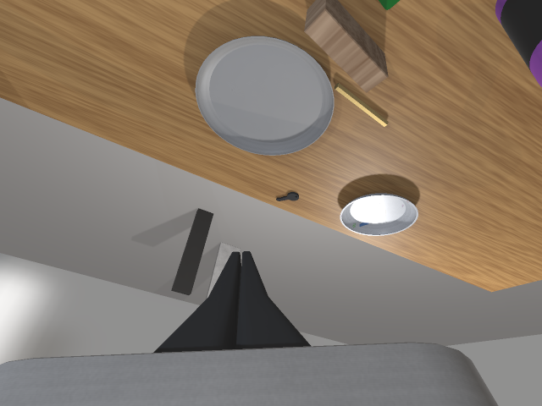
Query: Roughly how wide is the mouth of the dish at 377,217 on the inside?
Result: 4.3 inches
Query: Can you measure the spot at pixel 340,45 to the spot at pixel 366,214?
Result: 12.1 inches
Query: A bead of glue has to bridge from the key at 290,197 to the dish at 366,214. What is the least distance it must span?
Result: 2.7 inches
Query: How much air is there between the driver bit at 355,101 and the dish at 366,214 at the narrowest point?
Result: 4.5 inches
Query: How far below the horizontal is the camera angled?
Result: 35 degrees
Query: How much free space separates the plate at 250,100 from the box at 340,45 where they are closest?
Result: 0.8 inches
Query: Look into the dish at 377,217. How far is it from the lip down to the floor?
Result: 0.5 inches
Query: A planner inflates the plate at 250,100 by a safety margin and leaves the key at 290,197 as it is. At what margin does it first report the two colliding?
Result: 3.8 inches
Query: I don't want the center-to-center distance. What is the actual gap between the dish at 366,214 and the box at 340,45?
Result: 7.4 inches
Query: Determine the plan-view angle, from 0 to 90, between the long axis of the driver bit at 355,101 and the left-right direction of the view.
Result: 34 degrees
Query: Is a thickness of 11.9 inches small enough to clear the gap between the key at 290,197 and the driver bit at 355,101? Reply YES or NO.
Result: NO
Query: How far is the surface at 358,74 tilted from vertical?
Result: 90 degrees
